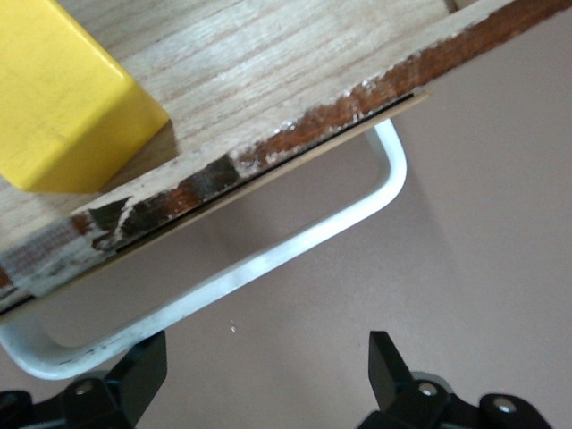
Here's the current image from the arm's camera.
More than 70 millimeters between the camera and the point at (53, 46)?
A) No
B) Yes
B)
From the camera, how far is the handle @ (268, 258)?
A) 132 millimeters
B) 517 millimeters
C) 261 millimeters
A)
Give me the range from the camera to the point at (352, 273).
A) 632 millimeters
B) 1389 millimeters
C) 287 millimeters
C)
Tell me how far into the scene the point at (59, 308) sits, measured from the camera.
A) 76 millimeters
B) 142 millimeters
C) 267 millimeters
C)
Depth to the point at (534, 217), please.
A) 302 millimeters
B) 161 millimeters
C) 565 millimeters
A)
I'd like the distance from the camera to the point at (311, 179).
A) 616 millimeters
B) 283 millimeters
B)
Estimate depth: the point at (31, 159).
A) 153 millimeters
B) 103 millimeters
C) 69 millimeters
B)
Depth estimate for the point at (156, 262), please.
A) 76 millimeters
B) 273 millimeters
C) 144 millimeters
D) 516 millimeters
B)
